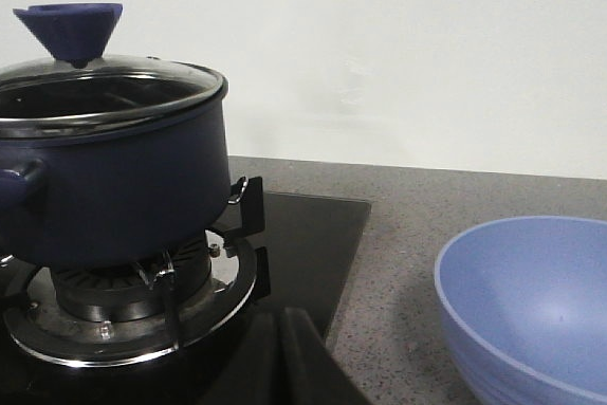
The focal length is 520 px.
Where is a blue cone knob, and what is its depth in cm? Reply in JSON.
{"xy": [72, 30], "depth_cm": 29.6}
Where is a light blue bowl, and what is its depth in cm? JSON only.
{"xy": [545, 327], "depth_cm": 31.7}
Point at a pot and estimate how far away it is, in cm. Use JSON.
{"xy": [102, 188], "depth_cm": 27.8}
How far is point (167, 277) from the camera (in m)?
0.296
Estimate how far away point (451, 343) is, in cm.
24.5
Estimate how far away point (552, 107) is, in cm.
53.3
